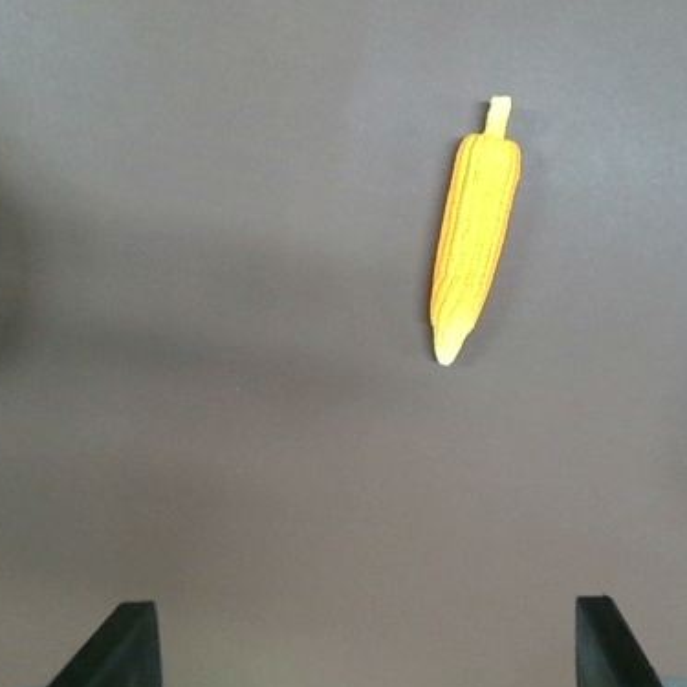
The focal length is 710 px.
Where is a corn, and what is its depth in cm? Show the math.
Position in the image: (488, 167)
Opposite edges: (442, 365), (503, 97)
Size in pixels = √((503 - 442)² + (365 - 97)²) = 275 px
Actual size ≈ 21.0 cm
Depth = focal length × actual size / size in pixels = 710 × 21.0 / 275 = 54.2 cm
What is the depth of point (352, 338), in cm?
58.6
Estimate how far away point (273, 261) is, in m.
0.57
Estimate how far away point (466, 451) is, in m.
0.61
